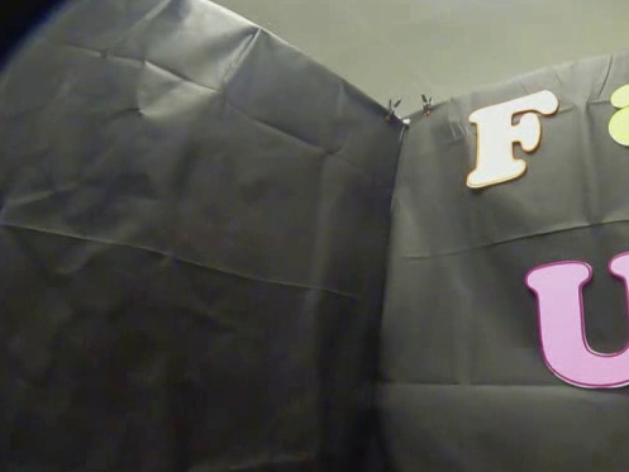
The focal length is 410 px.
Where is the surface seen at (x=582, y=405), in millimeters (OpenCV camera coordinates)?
(463, 345, 535)

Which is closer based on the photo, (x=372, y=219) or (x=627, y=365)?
(x=627, y=365)

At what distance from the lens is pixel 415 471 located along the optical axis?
2.478 ft

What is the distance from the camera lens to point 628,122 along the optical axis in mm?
713

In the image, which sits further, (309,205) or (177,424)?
(309,205)

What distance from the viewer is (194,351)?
635 millimetres

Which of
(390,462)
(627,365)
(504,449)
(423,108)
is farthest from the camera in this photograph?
(423,108)

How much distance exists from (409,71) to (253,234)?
1051mm

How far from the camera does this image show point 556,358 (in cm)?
61.9

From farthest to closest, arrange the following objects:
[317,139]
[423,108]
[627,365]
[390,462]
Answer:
1. [423,108]
2. [317,139]
3. [390,462]
4. [627,365]

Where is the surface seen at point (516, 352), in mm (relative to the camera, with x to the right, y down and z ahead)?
(397, 263, 691)

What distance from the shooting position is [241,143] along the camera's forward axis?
855 mm

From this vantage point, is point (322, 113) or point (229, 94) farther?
point (322, 113)

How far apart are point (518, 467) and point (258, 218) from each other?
778mm

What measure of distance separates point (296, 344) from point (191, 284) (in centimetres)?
26.5

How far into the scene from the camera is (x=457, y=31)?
48.32 inches

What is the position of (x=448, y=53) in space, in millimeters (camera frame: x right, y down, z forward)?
(394, -791, 1326)

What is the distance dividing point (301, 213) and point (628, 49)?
102.7 cm

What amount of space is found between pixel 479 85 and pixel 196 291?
3.936 feet

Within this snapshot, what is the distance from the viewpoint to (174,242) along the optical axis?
67.8 centimetres

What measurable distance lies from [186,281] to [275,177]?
34.2cm

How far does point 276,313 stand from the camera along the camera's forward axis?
79.0 cm

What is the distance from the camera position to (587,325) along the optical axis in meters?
0.597
